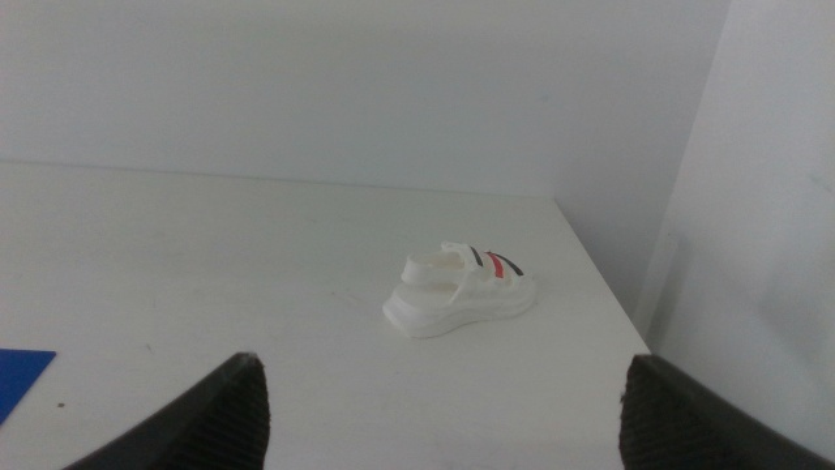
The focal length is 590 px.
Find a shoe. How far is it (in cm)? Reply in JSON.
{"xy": [459, 291], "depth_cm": 40.8}
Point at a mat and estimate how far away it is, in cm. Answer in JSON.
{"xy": [20, 372], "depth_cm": 33.9}
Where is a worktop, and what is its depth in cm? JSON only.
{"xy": [195, 274], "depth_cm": 45.2}
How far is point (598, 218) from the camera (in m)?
0.69
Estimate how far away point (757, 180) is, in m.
0.53
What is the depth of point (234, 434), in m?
0.10
